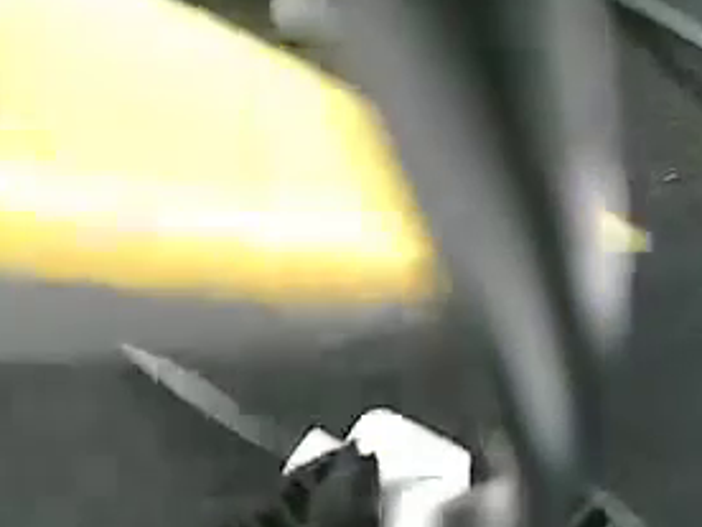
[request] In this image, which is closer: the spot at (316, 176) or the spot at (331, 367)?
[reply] spot at (316, 176)
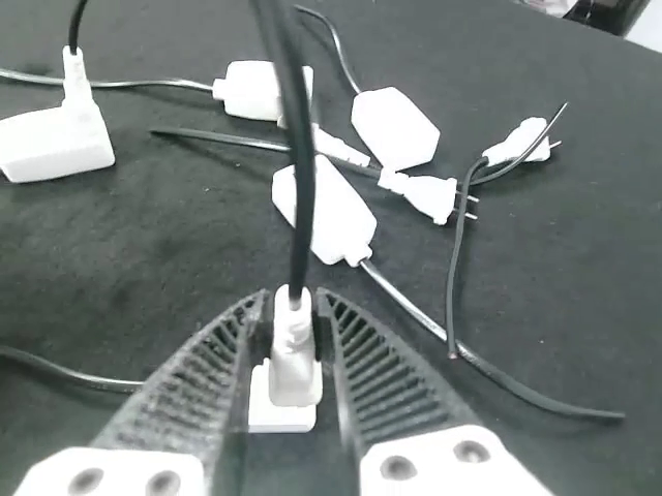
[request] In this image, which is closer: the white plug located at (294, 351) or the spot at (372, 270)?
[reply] white plug located at (294, 351)
